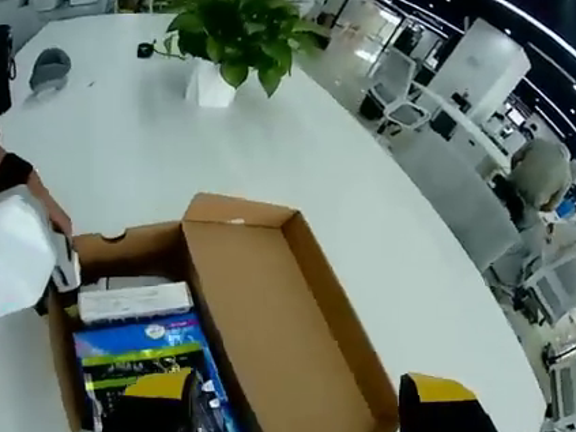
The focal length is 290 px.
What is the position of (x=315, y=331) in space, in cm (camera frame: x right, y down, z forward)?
(3.2, 13.4, 31.5)

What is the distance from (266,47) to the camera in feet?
1.558

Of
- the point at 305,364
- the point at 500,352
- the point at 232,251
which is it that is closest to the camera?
the point at 305,364

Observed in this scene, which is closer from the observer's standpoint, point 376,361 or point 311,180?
point 376,361

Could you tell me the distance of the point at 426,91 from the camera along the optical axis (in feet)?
8.686

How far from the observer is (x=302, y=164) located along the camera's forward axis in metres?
0.622

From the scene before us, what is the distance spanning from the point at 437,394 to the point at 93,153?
21.78 inches

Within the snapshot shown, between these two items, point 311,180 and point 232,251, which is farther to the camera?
point 311,180

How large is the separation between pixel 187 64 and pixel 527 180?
216.0cm

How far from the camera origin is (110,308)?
230mm

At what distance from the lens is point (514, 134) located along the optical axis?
3323 mm

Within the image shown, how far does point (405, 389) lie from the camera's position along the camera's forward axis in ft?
0.285

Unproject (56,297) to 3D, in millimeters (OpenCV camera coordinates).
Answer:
(-229, 73, 208)

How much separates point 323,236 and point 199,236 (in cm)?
25.4

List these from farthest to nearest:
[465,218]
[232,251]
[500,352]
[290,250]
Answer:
[465,218] → [500,352] → [290,250] → [232,251]

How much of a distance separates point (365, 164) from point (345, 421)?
63.7cm

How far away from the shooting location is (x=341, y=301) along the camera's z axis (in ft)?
1.089

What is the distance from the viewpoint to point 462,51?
3.421 metres

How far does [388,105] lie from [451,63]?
2871 mm

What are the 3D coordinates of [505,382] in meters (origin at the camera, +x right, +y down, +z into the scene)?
(0.519, 0.369, 0.445)

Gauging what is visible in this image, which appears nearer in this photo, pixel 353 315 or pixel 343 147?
pixel 353 315

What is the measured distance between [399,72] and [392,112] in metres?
0.343

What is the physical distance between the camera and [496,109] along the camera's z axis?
137.26 inches
